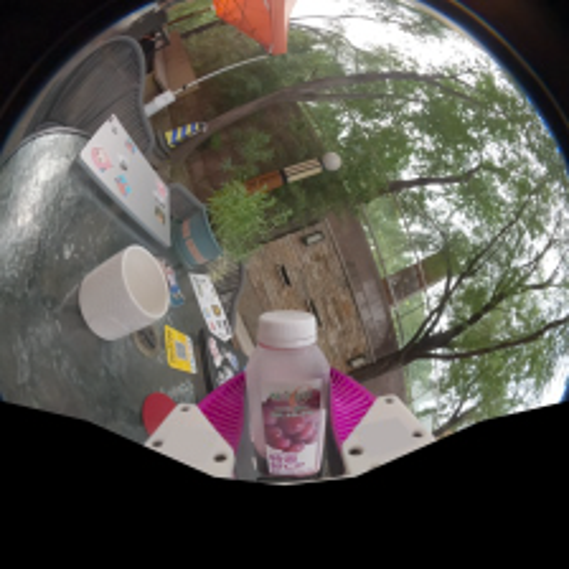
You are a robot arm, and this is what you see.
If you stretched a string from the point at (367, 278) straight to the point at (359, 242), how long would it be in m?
0.57
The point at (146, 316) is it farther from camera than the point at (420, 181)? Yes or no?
No.
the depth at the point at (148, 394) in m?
0.23
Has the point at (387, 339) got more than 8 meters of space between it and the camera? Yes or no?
No.
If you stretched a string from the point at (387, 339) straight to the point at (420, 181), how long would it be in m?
2.69
